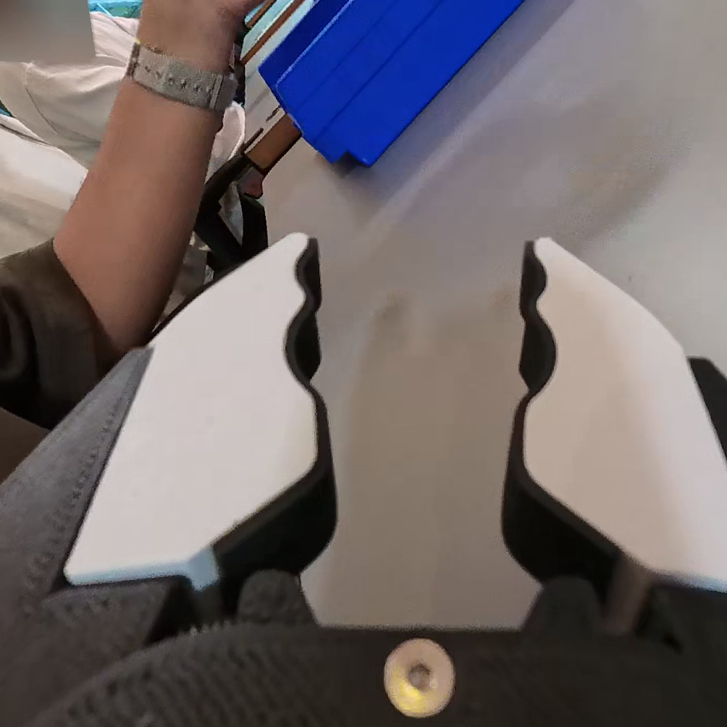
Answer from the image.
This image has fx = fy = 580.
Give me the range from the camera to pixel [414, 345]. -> Somewhere near 29.0 centimeters.
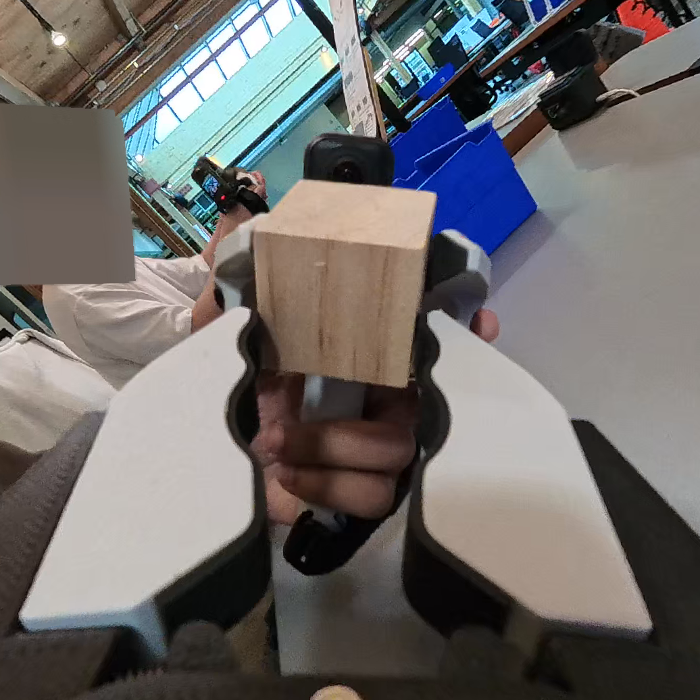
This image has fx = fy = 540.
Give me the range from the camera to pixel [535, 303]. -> Somewhere near 40.7 centimeters.
